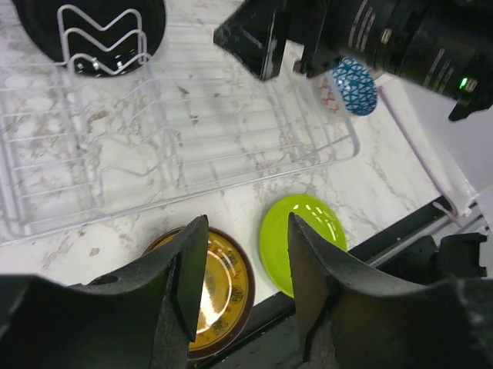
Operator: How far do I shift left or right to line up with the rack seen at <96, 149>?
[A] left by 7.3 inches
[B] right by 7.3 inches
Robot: A
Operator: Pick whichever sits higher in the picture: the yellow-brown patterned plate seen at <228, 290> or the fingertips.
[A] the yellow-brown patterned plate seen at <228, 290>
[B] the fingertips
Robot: B
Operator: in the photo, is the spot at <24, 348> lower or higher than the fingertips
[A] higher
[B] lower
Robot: B
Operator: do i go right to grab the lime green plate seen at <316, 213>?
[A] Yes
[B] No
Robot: A
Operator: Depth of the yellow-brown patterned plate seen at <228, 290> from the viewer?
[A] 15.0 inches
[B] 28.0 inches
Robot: A
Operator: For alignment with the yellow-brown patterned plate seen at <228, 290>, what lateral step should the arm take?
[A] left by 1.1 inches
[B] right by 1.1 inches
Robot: A
